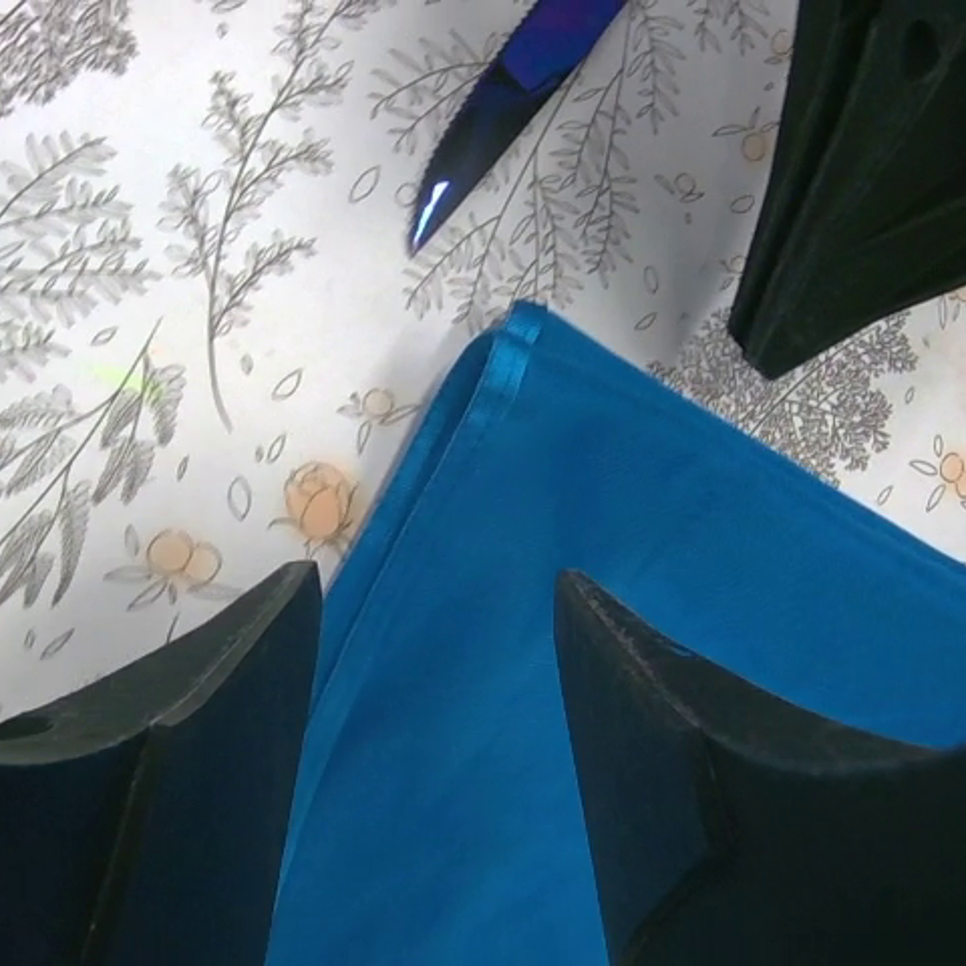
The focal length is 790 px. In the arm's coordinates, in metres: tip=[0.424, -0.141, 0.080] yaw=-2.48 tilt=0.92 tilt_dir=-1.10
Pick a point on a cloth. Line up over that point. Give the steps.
Cloth: pixel (437, 840)
Going straight down, the gripper lands at: (393, 568)
Offset right in the picture ~ 0.016 m
Offset up in the picture ~ -0.074 m
Picture right, in the arm's axes = (cos(yaw), sin(yaw)) = (cos(-2.48), sin(-2.48)) = (-0.789, -0.614)
Picture up, in the arm's axes = (-sin(yaw), cos(yaw)) = (0.614, -0.789)
Move = offset right * picture right + offset up * picture up = 0.016 * (-0.789, -0.614) + (-0.074) * (0.614, -0.789) = (-0.058, 0.049) m
New position = tip + move = (0.424, -0.141) + (-0.058, 0.049) = (0.366, -0.092) m
Length of the move = sqrt((-0.058)**2 + 0.049**2) = 0.076 m
Lined up before the move (within 0.02 m)? 0.076 >= 0.02, so no
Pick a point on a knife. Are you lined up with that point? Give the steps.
Knife: pixel (558, 35)
Going straight down, the gripper lands at: (393, 568)
Offset right in the picture ~ 0.046 m
Offset up in the picture ~ 0.143 m
Picture right, in the arm's axes = (cos(yaw), sin(yaw)) = (cos(-2.48), sin(-2.48)) = (-0.789, -0.614)
Picture up, in the arm's axes = (-sin(yaw), cos(yaw)) = (0.614, -0.789)
Move = offset right * picture right + offset up * picture up = 0.046 * (-0.789, -0.614) + 0.143 * (0.614, -0.789) = (0.052, -0.141) m
New position = tip + move = (0.424, -0.141) + (0.052, -0.141) = (0.476, -0.282) m
Length of the move = sqrt(0.052**2 + (-0.141)**2) = 0.150 m
Lined up (within 0.02 m)? 0.150 >= 0.02, so no
